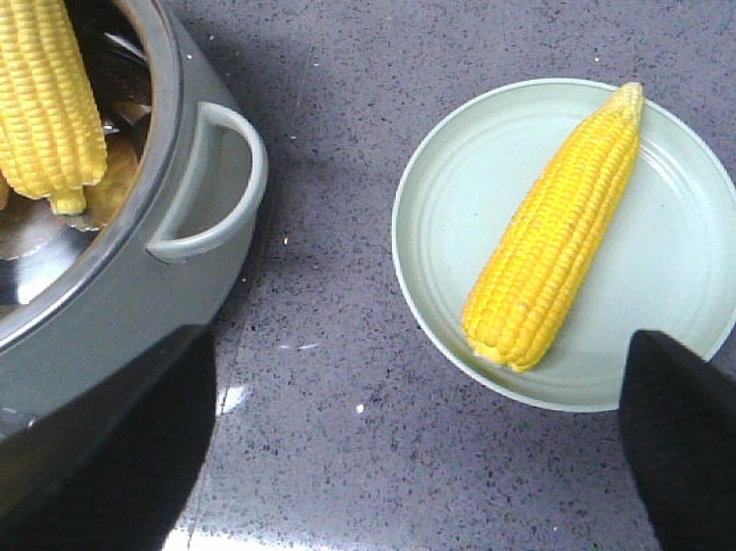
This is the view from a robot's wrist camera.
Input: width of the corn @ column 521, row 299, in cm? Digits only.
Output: 4.6
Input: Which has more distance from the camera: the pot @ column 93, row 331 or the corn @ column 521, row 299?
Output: corn
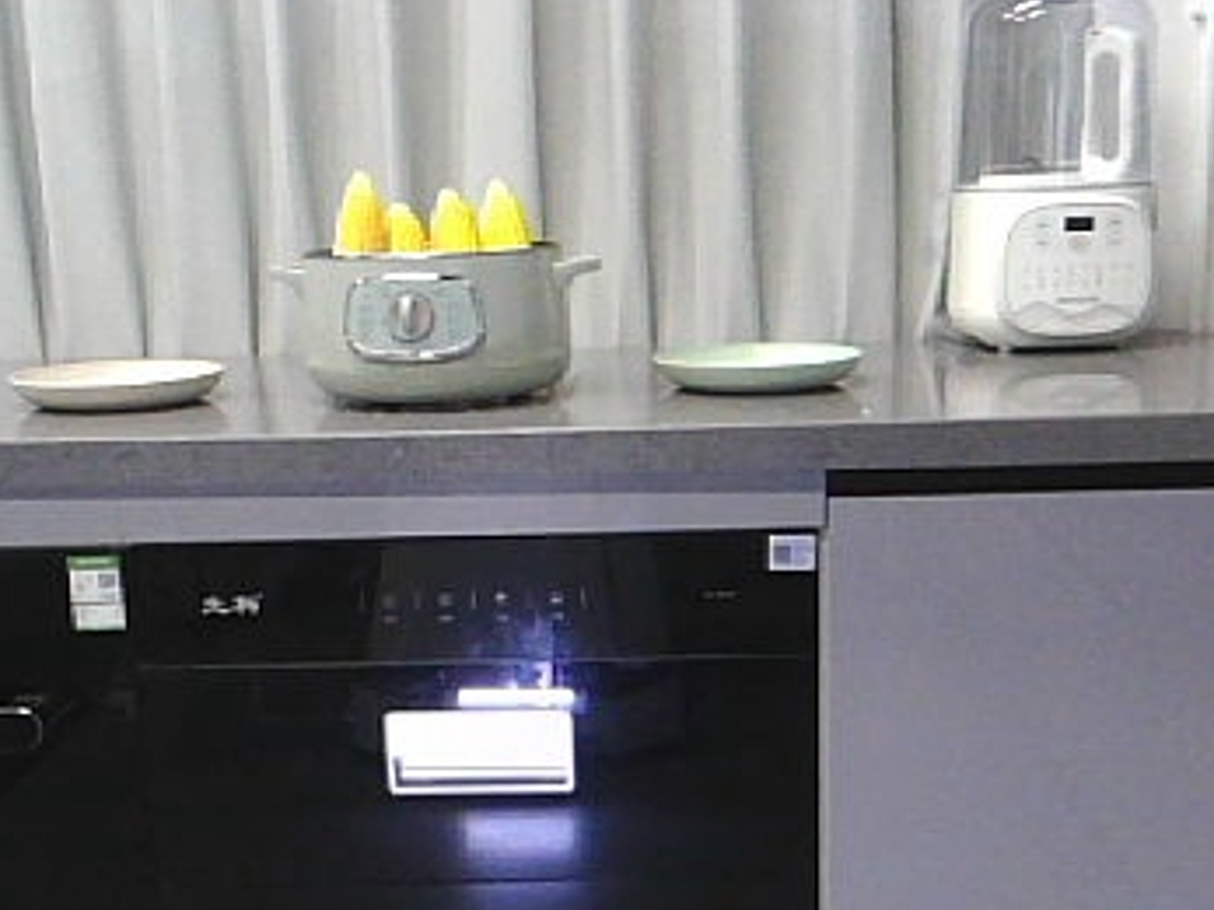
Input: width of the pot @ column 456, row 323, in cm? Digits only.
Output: 12.5
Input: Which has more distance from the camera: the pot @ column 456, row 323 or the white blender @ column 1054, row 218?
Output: white blender
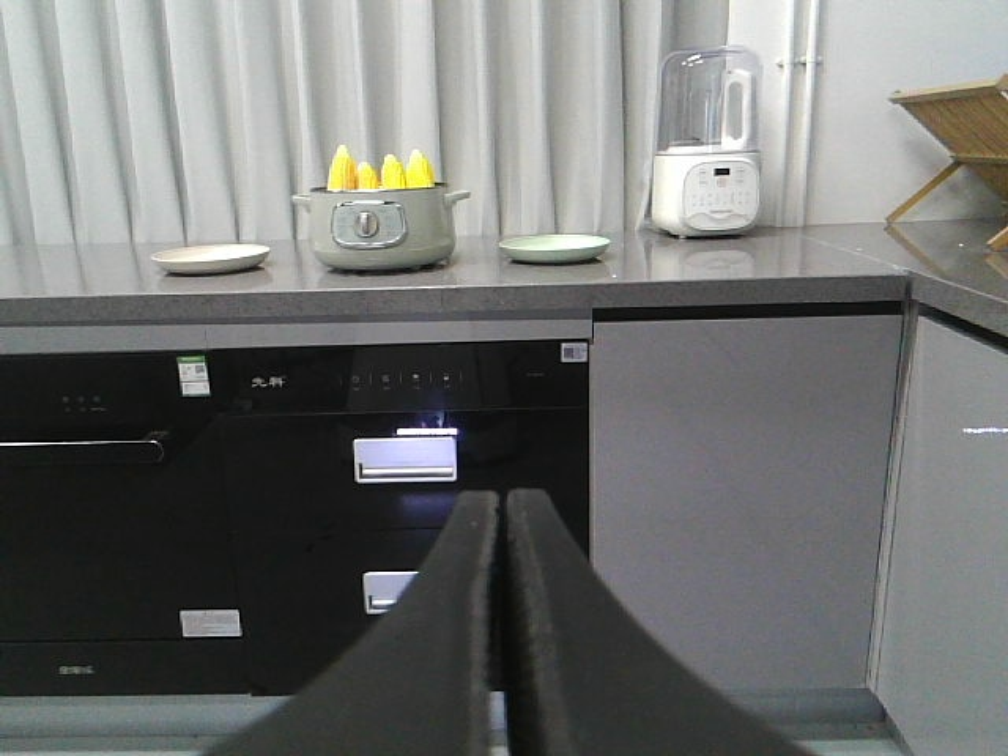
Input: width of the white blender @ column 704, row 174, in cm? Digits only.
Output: 21.5
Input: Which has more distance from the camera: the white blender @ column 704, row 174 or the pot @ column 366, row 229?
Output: white blender
